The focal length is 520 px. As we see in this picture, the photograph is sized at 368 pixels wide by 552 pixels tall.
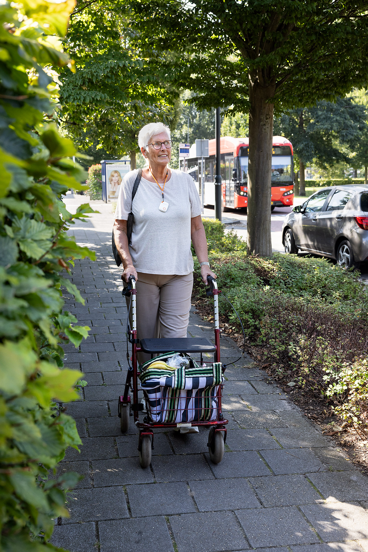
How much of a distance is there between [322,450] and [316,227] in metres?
8.23

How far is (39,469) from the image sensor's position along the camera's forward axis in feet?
4.78

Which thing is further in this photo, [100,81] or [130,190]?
[100,81]

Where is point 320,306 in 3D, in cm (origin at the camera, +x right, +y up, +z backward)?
(151, -34, -578)

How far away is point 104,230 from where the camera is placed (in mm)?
16984

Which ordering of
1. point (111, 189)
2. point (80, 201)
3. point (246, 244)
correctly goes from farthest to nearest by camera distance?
point (80, 201)
point (111, 189)
point (246, 244)

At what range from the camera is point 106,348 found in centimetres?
545

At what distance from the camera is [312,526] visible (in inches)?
106

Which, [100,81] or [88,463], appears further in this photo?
[100,81]

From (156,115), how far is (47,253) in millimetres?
13026

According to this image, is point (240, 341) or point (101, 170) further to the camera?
point (101, 170)

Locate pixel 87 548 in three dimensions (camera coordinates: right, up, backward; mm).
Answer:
(-464, -1304, -2492)

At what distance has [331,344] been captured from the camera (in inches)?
181

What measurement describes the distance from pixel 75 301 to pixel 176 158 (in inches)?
2437

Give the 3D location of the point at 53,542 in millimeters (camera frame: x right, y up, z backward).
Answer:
(-629, -1288, -2512)

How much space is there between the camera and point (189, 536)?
2.60m

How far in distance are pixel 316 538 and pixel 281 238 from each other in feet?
46.1

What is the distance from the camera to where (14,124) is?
3.95 ft

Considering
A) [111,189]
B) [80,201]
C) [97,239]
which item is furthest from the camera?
[80,201]

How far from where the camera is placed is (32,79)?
5.41ft

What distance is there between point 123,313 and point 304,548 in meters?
4.63

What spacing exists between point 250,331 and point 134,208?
2.62 meters

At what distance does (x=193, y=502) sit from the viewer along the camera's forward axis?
113 inches
